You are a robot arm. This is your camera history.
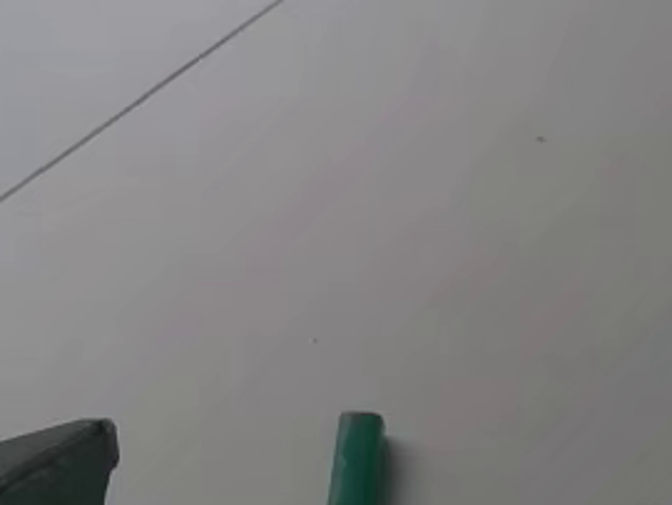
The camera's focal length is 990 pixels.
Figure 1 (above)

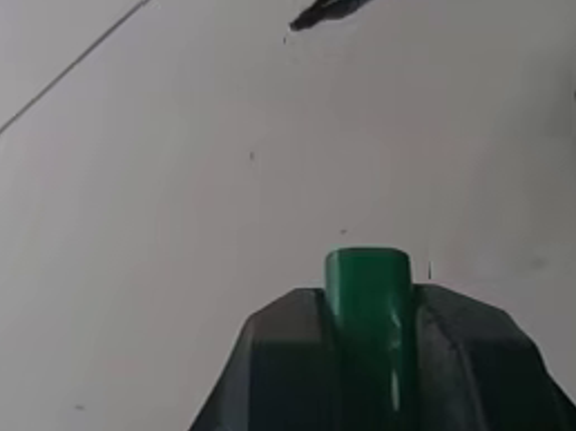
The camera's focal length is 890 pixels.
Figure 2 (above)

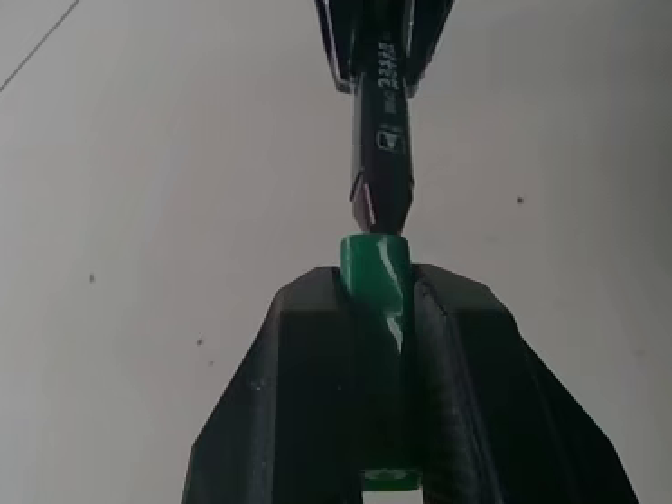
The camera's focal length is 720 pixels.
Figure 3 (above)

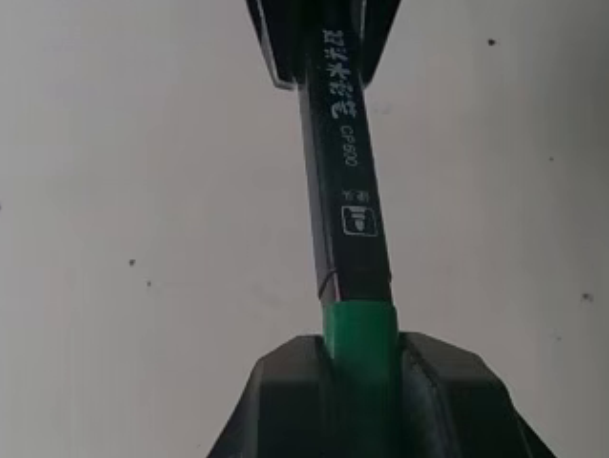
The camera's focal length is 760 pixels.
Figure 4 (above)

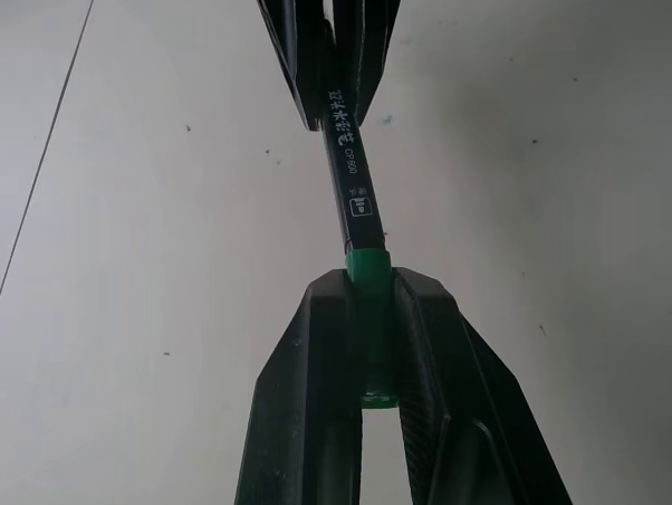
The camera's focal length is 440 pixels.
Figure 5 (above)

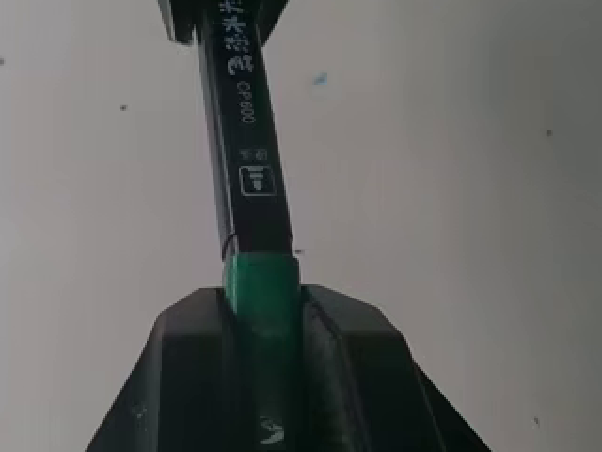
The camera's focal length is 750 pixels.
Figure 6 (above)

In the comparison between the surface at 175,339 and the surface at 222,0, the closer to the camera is the surface at 175,339.
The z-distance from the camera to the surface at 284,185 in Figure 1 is 27 centimetres.
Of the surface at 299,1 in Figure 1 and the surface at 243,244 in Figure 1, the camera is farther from the surface at 299,1 in Figure 1.
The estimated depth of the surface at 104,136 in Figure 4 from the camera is 19 centimetres.
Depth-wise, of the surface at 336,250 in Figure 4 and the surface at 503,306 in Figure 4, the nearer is the surface at 336,250 in Figure 4.
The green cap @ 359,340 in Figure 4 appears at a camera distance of 9 centimetres.
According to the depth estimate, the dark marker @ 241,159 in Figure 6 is 10 centimetres from the camera.
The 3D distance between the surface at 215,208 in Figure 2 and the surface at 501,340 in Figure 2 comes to 18 centimetres.
